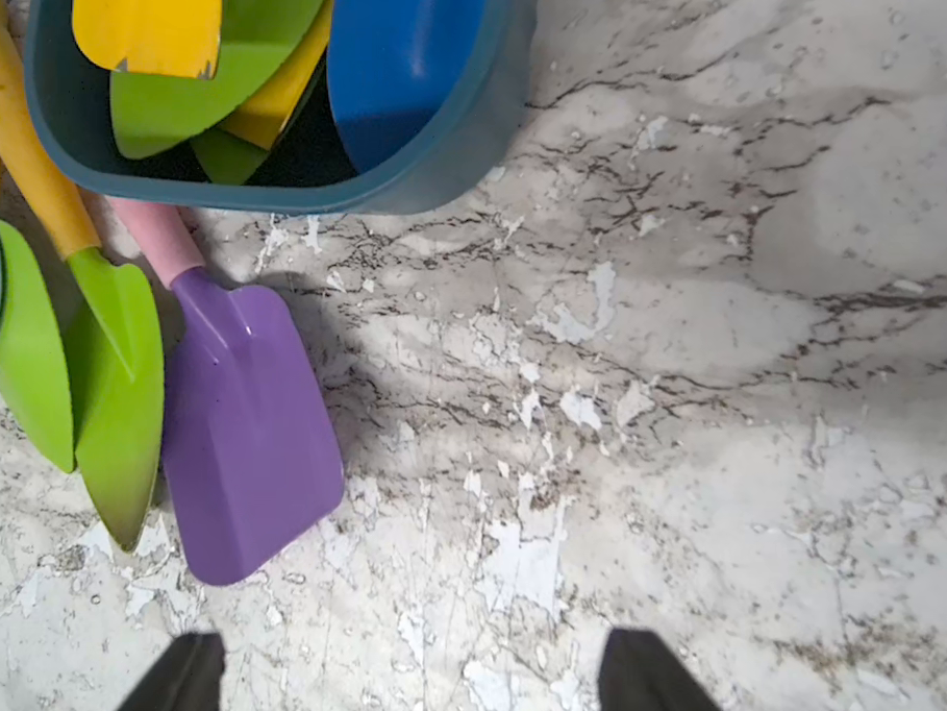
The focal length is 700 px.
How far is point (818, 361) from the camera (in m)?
0.184
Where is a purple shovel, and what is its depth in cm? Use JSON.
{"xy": [251, 416], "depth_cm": 24.8}
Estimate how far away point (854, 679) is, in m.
0.173
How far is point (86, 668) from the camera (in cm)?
27.7
